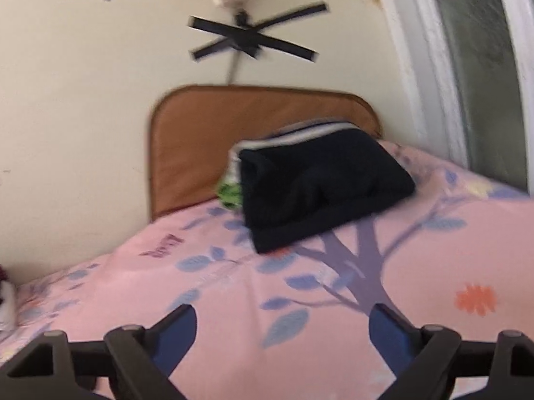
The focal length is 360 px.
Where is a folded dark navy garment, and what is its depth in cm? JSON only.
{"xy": [319, 186], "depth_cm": 33.8}
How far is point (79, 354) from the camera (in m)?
0.077
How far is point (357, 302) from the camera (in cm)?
24.6
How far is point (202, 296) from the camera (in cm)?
31.4
